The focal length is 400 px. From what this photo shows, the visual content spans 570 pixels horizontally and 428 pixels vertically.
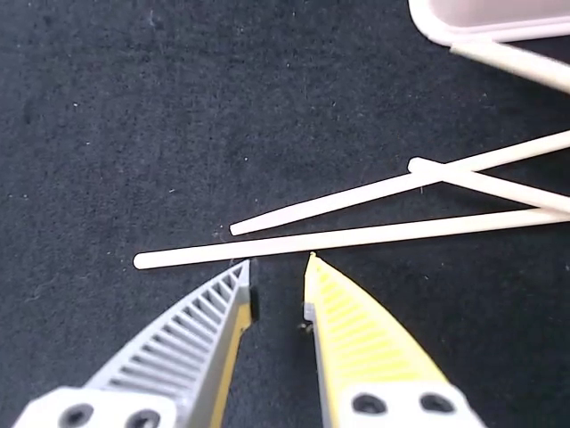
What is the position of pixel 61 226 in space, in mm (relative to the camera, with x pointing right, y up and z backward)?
(-84, -7, -160)

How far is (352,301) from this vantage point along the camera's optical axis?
0.333ft

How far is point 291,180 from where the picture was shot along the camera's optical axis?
154 millimetres

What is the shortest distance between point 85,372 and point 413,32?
179mm

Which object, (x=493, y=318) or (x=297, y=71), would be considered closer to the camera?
(x=493, y=318)

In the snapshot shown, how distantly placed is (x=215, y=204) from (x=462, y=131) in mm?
96

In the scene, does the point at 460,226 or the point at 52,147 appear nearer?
the point at 460,226

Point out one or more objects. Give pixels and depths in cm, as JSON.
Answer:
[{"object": "chopstick", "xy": [356, 235], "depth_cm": 14.5}]

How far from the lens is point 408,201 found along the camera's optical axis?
0.147 m

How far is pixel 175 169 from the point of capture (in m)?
0.160

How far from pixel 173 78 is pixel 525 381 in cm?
16.9

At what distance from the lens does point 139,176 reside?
16.1cm

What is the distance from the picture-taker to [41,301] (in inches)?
6.09

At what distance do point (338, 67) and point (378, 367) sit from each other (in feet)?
0.394

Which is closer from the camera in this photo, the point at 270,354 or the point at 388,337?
the point at 388,337

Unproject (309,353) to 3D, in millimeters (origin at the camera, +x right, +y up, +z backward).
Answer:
(12, -50, -140)

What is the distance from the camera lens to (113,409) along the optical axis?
0.073 m

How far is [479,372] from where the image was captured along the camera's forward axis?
133 mm
